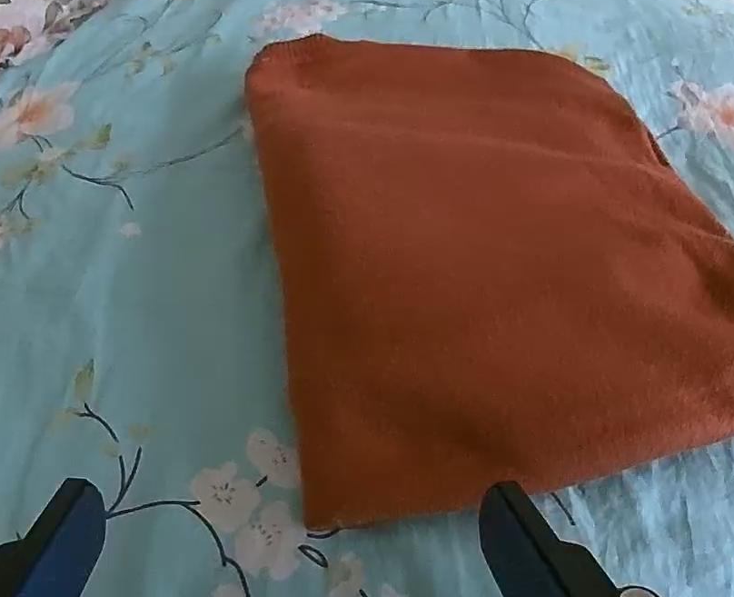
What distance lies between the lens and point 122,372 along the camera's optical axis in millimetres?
226

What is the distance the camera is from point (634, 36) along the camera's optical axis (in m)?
0.448

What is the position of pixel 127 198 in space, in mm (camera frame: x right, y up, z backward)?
(-139, 61, -306)

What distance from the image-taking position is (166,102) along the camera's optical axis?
37.7cm

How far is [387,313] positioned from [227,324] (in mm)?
78

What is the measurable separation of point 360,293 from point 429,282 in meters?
0.027

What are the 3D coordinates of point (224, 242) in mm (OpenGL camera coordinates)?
(-72, 29, -278)

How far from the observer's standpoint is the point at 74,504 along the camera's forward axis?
0.304ft

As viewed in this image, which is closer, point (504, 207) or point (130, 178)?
point (504, 207)

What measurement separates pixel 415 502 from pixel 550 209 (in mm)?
146

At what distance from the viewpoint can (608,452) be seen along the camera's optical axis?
0.181 metres

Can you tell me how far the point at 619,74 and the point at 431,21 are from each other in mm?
166

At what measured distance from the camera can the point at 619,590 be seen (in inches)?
2.95

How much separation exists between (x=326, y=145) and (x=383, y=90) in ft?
0.277

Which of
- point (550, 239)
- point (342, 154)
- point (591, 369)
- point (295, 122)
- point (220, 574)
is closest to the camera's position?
point (220, 574)

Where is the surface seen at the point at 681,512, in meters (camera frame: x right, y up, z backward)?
(0.126, -0.079, -0.183)

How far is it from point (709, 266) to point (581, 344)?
0.091 meters

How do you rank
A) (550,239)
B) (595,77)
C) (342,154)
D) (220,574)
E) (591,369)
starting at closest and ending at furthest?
(220,574), (591,369), (550,239), (342,154), (595,77)

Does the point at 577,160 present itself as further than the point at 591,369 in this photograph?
Yes

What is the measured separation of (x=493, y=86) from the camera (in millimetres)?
326

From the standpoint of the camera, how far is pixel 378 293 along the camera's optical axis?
0.211m

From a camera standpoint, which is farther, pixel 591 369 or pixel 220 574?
pixel 591 369

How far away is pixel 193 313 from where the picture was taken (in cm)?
24.8
